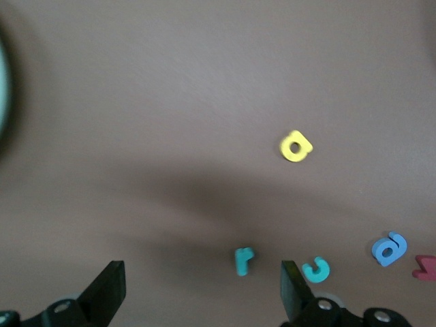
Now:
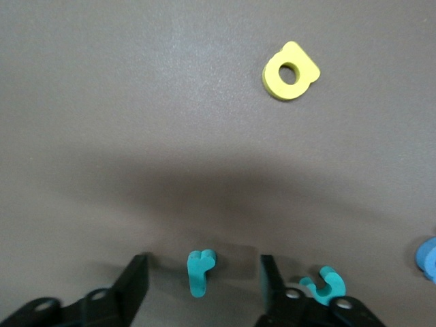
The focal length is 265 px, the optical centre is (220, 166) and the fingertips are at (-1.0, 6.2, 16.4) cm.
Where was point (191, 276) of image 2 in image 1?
[238, 263]
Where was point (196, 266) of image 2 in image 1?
[241, 257]
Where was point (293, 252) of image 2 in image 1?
[299, 248]
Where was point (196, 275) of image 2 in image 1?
[241, 262]
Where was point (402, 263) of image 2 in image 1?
[363, 254]
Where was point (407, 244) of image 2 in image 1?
[366, 243]
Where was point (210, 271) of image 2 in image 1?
[249, 260]
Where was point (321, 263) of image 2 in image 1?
[315, 254]
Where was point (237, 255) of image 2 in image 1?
[265, 249]
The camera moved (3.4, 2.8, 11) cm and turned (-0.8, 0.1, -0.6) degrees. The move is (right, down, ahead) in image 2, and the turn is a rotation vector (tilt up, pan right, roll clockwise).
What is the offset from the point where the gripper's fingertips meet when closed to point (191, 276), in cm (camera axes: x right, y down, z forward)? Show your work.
Same point in image 1: (238, 263)
Lens distortion: small
Corrected for the turn = (238, 263) rotated by (0.8, -0.1, 0.6) degrees = (236, 259)
Parallax in x = 236 - 191 = 45 px
Pixels from centre = 236 - 220 = 16 px
Depth = (focal length * move right - pixels from centre * move ahead) / parallax = (265 * 3.4 - 16 * 11) / 45 = (901 - 176) / 45 = 725 / 45 = 16.1 cm
Right of the camera = (x - centre x) * depth / focal length = (191 - 220) * 16.1 / 265 = -1.8 cm
Down from the camera = (y - centre y) * depth / focal length = (276 - 166) * 16.1 / 265 = 6.7 cm
From the fingertips = (right, down, depth) - fingertips = (-1.8, 6.7, 16.1) - (-1.0, 6.2, 16.4) = (-0.8, 0.5, -0.3) cm
Is that point where the fingertips would close? yes
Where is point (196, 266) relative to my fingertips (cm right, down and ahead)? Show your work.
Same point in image 1: (241, 257)
Lens distortion: small
Corrected for the turn = (241, 257) rotated by (0.8, -0.1, 0.6) degrees = (240, 253)
Parallax in x = 240 - 196 = 44 px
Pixels from centre = 240 - 220 = 20 px
Depth = (focal length * move right - pixels from centre * move ahead) / parallax = (265 * 3.4 - 20 * 11) / 44 = (901 - 220) / 44 = 681 / 44 = 15.5 cm
Right of the camera = (x - centre x) * depth / focal length = (196 - 220) * 15.5 / 265 = -1.4 cm
Down from the camera = (y - centre y) * depth / focal length = (266 - 166) * 15.5 / 265 = 5.8 cm
From the fingertips = (right, down, depth) - fingertips = (-1.4, 5.8, 15.5) - (-1.0, 6.2, 16.4) = (-0.4, -0.4, -0.9) cm
Is that point where the fingertips would close? yes
